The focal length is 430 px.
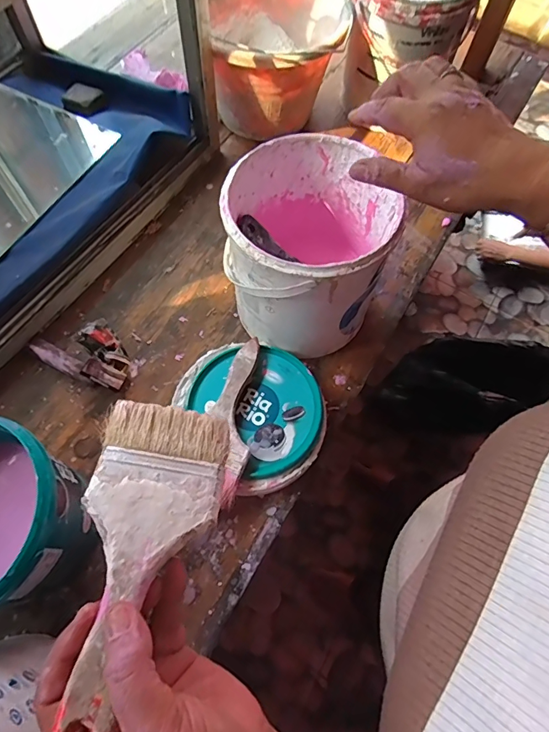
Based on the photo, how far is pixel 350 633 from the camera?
1.008m

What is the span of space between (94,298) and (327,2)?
22.14 inches

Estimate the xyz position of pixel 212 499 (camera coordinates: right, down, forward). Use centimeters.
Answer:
(-3.6, 7.8, 25.3)

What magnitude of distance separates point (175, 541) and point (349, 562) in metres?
0.941

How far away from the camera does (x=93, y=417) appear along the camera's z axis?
0.524m

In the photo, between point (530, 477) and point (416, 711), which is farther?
point (530, 477)

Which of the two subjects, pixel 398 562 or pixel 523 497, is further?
pixel 398 562

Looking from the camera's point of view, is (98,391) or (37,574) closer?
(37,574)

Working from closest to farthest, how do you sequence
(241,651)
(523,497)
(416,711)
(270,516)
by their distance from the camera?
1. (416,711)
2. (523,497)
3. (270,516)
4. (241,651)

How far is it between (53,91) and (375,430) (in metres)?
1.021

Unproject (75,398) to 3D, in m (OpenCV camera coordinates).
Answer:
(-0.246, 0.040, 0.534)

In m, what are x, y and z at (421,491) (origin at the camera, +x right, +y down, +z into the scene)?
(0.369, 0.316, 1.093)

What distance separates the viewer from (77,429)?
517 millimetres

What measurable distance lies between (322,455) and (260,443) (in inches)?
28.22

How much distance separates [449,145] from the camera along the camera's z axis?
0.302m

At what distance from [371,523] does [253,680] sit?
451mm

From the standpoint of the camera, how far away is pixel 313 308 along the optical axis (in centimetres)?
45.5

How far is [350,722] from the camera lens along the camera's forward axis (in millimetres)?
936

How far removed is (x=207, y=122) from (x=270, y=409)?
17.09 inches

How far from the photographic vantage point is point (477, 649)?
8.43 inches

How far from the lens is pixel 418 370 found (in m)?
1.198

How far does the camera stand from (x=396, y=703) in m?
0.222

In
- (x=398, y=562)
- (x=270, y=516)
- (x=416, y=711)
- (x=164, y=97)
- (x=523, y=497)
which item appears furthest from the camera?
(x=164, y=97)
